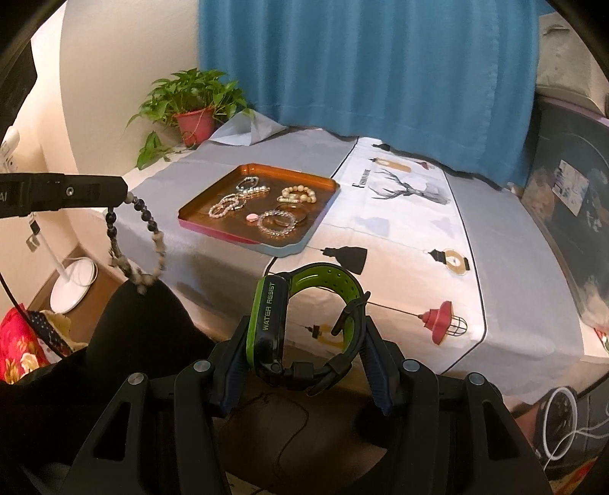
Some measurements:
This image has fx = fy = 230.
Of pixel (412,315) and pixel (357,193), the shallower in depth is pixel (412,315).
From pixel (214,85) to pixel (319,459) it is 1195 mm.
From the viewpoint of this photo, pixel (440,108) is 534 mm away.
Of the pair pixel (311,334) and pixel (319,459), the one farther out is pixel (319,459).
